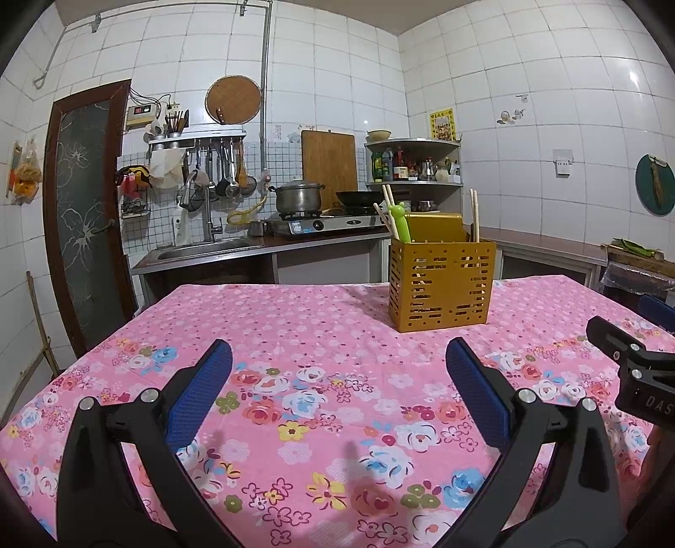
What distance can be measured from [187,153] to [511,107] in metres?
2.12

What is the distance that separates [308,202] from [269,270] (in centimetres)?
42.8

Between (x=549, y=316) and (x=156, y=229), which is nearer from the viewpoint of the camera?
(x=549, y=316)

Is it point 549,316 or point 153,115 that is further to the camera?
point 153,115

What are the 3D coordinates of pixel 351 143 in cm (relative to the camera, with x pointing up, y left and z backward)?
(93.7, -10.8, -179.6)

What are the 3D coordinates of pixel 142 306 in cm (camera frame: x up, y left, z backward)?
(-22.1, 113.2, -119.5)

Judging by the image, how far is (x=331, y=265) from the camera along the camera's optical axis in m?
1.32

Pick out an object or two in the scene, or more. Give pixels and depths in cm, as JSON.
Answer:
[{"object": "stove", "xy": [321, 224], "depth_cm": 124.6}, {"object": "pink floral tablecloth", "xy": [295, 329], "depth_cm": 37.0}]

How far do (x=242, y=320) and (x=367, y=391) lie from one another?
24.4 centimetres

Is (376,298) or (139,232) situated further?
(139,232)

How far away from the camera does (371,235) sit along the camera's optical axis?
1328 millimetres

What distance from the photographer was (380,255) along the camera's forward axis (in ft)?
4.60

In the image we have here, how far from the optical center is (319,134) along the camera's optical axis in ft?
5.42

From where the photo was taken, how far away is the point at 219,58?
1.17m

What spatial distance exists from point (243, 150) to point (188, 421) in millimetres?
1642

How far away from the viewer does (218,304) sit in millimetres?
462

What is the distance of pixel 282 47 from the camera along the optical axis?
1.36 m

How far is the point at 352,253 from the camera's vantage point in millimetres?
1369
